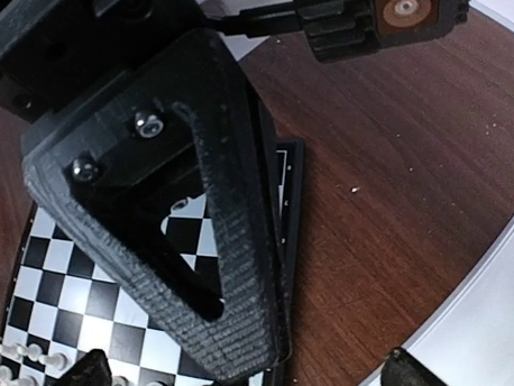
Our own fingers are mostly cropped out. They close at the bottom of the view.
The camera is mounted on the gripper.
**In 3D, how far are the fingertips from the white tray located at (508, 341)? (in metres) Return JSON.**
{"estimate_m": 0.24}

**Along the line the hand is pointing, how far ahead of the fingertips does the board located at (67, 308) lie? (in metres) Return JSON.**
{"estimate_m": 0.16}

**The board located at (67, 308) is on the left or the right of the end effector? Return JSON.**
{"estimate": "left"}

